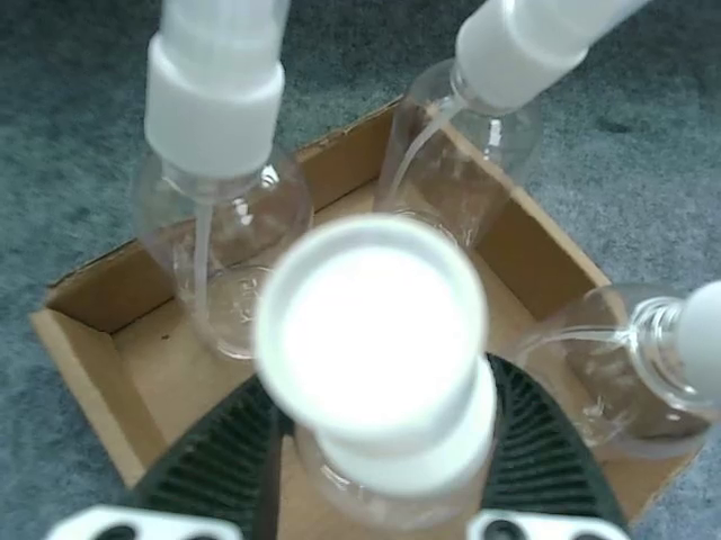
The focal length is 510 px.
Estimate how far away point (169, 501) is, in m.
0.074
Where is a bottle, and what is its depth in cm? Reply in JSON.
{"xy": [221, 201], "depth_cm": 10.2}
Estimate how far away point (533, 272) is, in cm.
19.7
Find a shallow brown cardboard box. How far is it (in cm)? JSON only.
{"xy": [110, 325], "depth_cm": 17.8}
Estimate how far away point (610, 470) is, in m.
0.183
